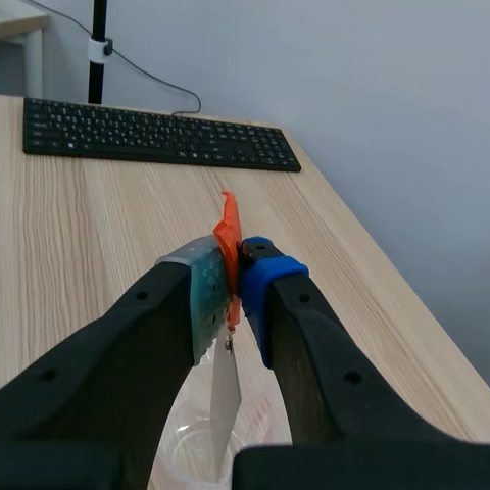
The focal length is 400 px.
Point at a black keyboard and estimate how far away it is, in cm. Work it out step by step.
Position in the image: (160, 133)
Edge pixels: (24, 126), (288, 144)
Size in pixels = √((288 - 24)² + (144 - 126)²) = 265 px
True size ≈ 40.7 cm
Depth = focal length · true size / size in pixels = 400 · 40.7 / 265 = 61.4 cm
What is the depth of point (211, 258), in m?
0.11
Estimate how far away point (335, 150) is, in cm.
79.9
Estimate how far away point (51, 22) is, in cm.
80.2
